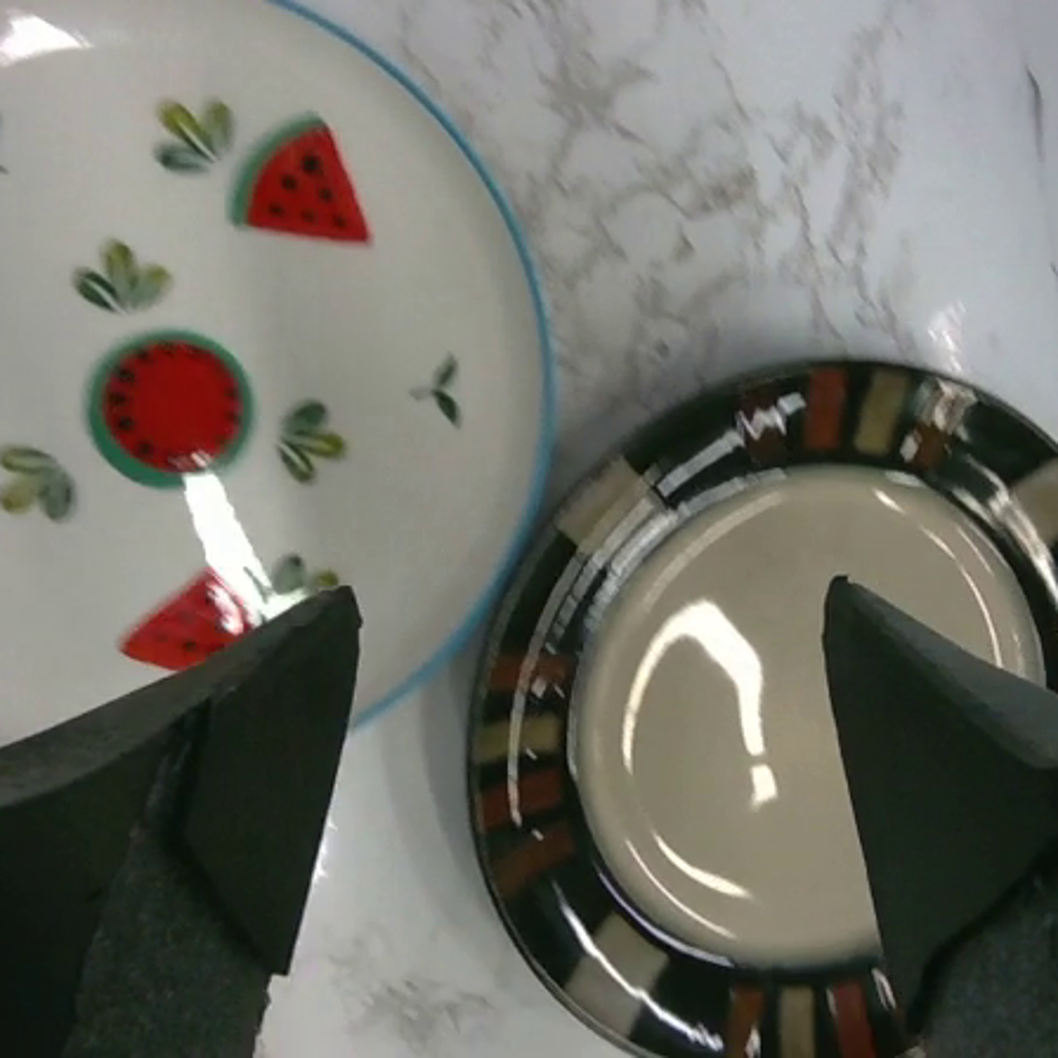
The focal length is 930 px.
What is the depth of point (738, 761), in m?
0.30
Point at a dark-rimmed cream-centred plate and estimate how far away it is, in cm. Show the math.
Position in the image: (669, 851)
Opposite edges: (569, 1007), (1004, 406)
Span in pixels = √((1004 - 569)² + (1007 - 406)²) = 742 px
Actual span ≈ 21.9 cm
Depth = focal length · actual span / span in pixels = 930 · 21.9 / 742 = 27.4 cm
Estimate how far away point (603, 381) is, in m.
0.28
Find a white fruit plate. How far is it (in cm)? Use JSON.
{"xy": [187, 324], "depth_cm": 24.8}
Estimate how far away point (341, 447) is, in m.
0.26
